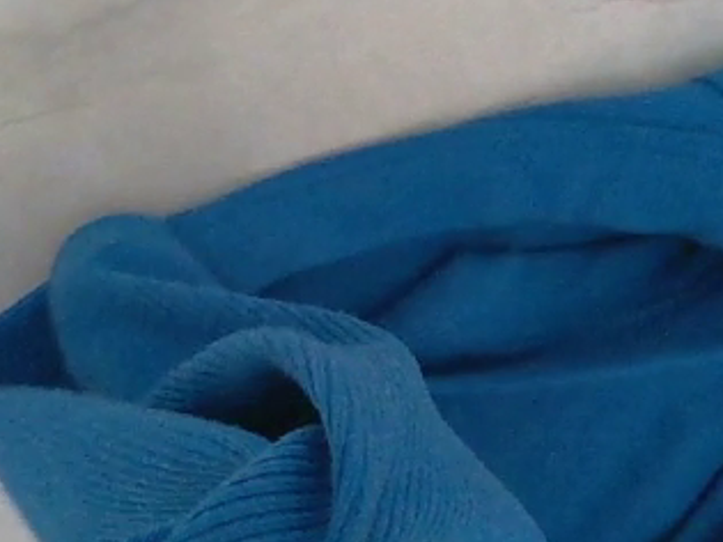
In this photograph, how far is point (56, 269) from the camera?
7.36 inches

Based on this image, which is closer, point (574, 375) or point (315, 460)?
point (315, 460)

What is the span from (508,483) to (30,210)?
0.145m

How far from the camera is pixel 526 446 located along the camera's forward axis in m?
0.247

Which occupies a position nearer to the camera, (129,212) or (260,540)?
(260,540)

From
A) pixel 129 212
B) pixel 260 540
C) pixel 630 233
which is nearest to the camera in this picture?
pixel 260 540

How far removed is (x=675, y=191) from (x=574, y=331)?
0.141 ft

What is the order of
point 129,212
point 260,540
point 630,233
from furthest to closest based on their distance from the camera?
1. point 630,233
2. point 129,212
3. point 260,540

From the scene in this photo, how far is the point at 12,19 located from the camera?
7.16 inches

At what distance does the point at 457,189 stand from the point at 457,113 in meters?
0.019

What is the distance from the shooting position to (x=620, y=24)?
0.220 metres

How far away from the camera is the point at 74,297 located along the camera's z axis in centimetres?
17.2

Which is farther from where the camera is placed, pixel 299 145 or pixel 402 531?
pixel 299 145

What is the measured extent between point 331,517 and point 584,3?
17.2 cm

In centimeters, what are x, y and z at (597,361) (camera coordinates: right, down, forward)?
(6.0, 2.3, 23.7)

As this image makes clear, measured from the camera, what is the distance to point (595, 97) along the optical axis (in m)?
0.223

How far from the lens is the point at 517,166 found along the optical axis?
0.703 ft

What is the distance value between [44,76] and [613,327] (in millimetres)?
153

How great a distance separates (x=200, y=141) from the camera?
20.1cm

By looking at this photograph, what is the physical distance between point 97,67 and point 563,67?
109mm

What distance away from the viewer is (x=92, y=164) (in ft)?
0.645

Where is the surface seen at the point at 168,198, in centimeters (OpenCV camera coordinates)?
(-4.4, -1.7, 20.4)

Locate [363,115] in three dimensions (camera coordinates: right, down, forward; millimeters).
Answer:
(0, -36, 210)
